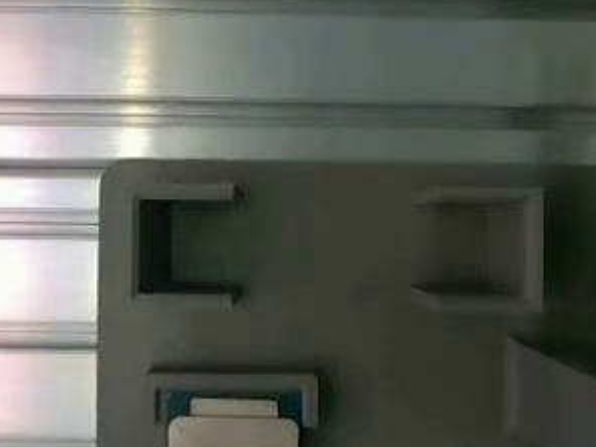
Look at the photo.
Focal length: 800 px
- How far is the spot at (357, 411) from me, looking through this camera?
- 10.9 inches
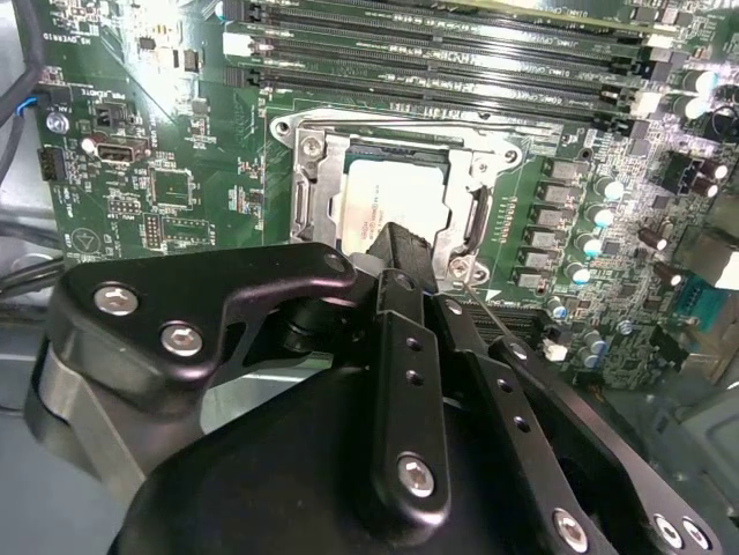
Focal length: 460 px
- How far is the spot at (587, 140) from me, looking through this camera?
- 7.5 inches
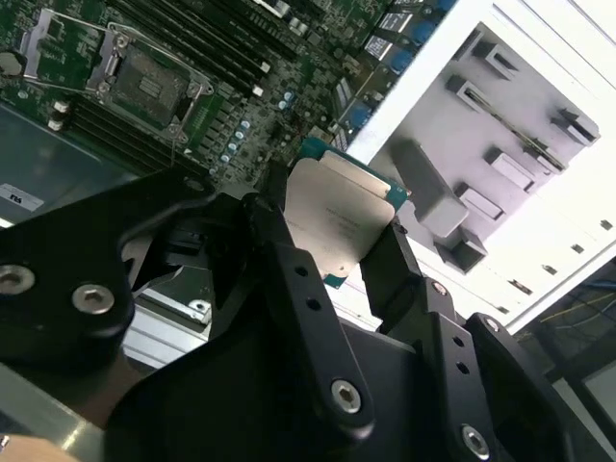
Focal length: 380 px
- How far is the spot at (461, 189) from me, looking through this camera?
- 16.2 inches
